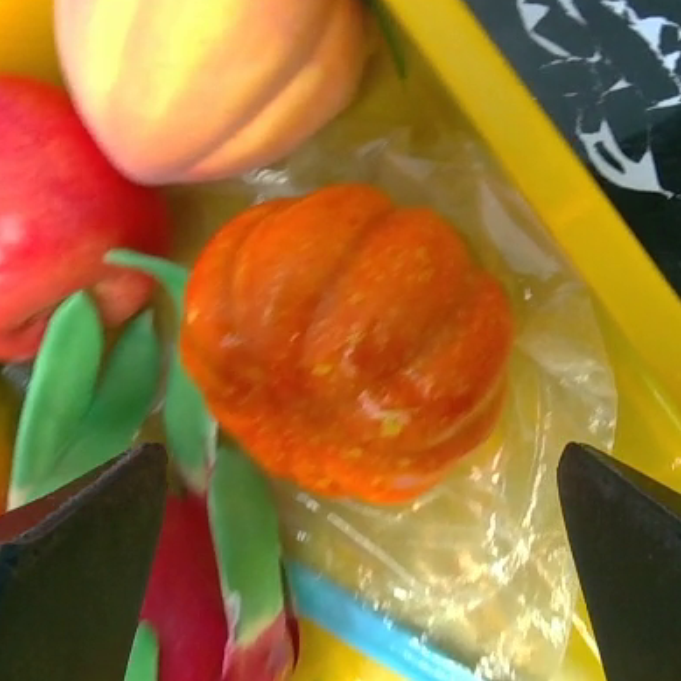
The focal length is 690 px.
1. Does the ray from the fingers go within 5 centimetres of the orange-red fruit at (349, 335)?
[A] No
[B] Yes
[B] Yes
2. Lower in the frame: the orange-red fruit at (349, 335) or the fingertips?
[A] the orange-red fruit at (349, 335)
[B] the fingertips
[B] the fingertips
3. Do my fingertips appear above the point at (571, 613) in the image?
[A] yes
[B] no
[A] yes
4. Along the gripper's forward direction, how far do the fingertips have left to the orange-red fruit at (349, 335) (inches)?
0.5 inches.
